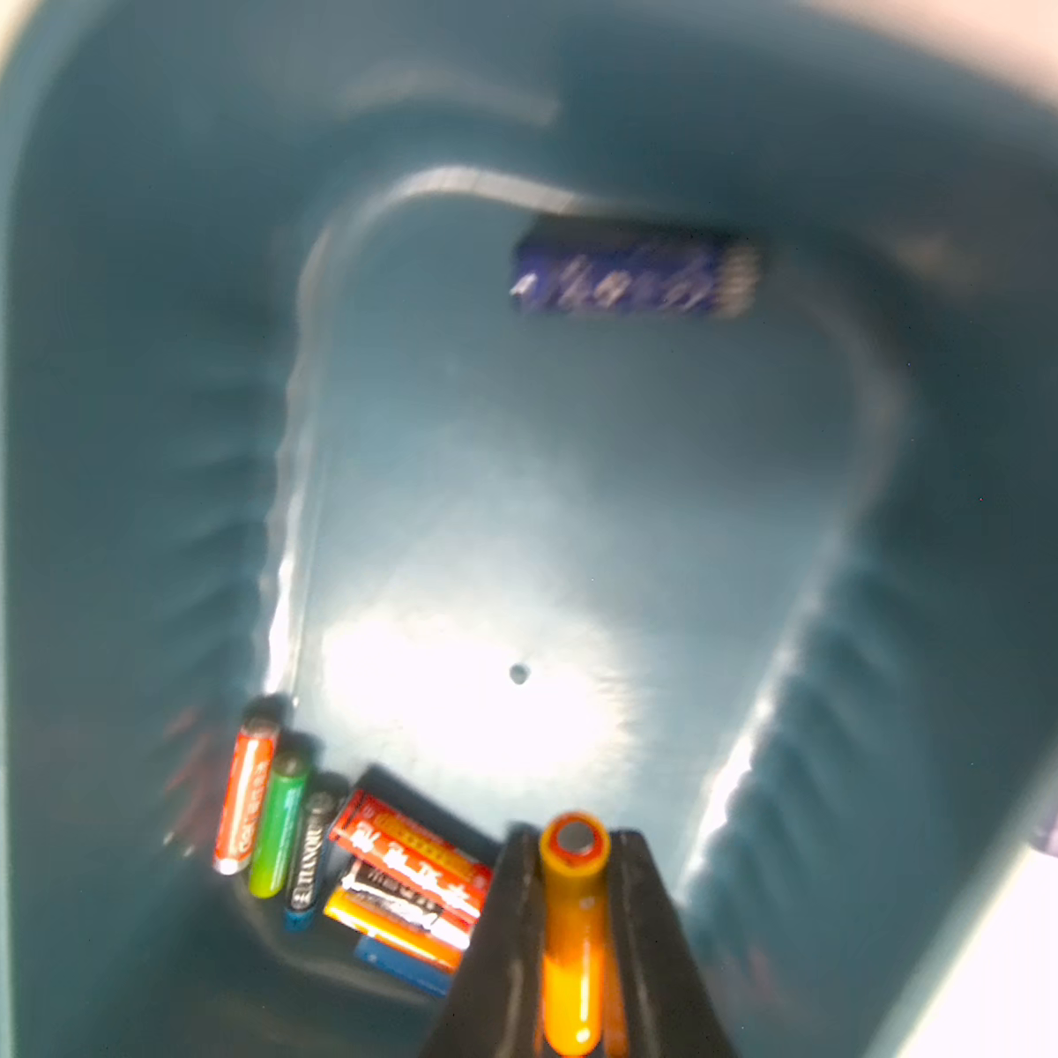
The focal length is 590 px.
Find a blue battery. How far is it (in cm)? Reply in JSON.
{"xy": [584, 266], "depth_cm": 12.5}
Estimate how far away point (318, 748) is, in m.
0.168
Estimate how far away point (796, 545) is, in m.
0.145
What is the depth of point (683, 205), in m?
0.123
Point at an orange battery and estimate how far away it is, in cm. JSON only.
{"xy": [572, 843], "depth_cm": 8.5}
